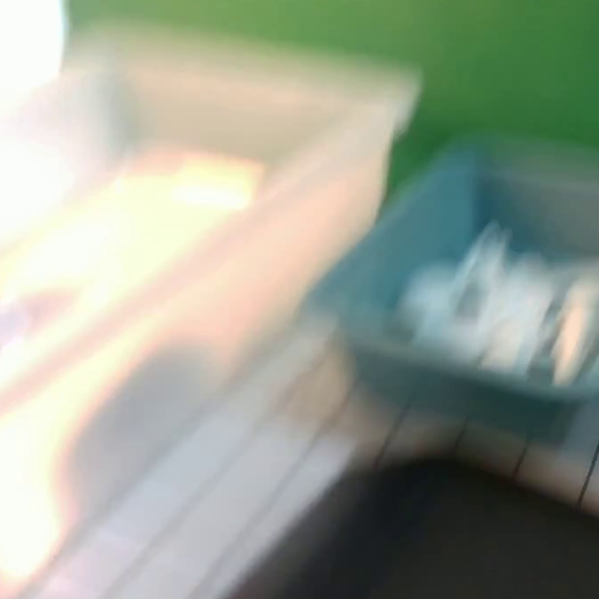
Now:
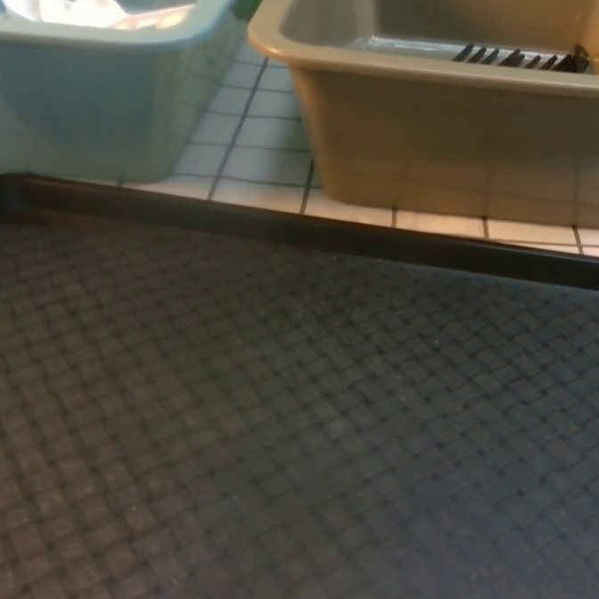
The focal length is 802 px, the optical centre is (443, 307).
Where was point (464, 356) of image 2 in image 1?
out of view
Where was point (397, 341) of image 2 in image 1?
out of view
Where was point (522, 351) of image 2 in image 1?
out of view
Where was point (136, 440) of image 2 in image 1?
out of view
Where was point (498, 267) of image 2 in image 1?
out of view
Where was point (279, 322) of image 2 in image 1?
out of view
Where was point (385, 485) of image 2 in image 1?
out of view
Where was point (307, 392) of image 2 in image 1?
out of view
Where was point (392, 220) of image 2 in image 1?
out of view
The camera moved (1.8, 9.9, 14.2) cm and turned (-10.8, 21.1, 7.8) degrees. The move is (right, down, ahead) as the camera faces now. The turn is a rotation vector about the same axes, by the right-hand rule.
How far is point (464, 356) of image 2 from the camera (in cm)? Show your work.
Same point in image 1: out of view, so can't triangulate
Estimated depth ≈ 34.3 cm
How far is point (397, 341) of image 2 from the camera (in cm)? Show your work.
Same point in image 1: out of view, so can't triangulate
Estimated depth ≈ 34.7 cm
